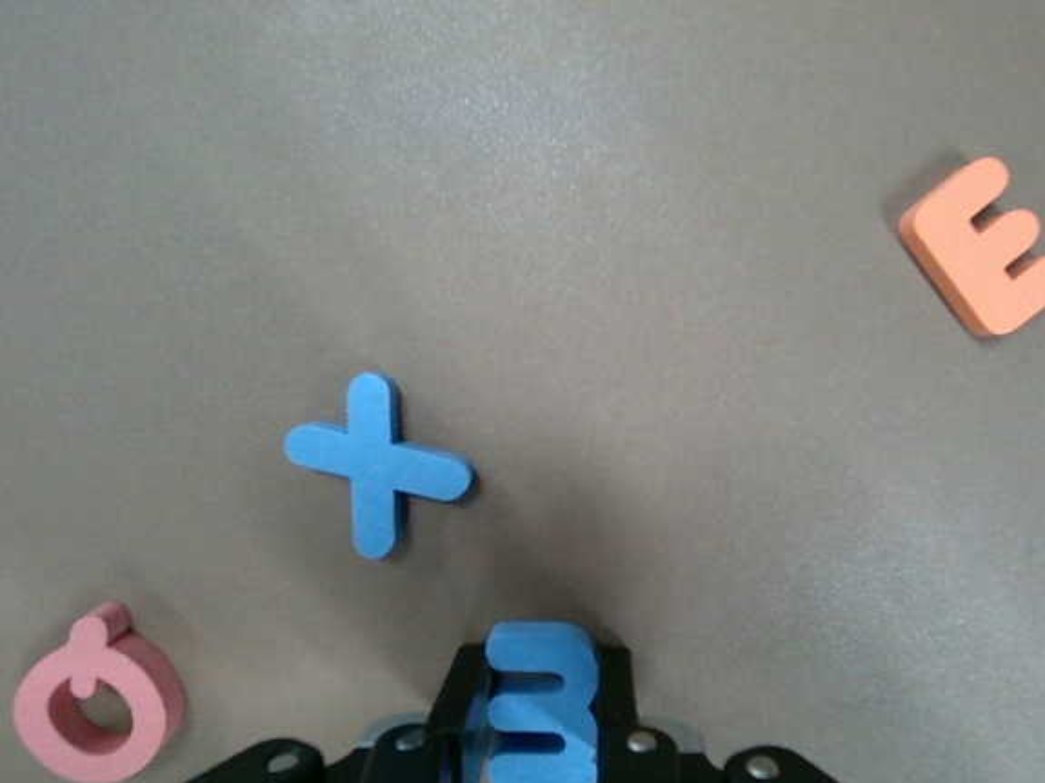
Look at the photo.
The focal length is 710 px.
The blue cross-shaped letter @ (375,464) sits 143mm from the camera.
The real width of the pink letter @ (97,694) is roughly 35mm.
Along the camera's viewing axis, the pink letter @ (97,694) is 158mm out.
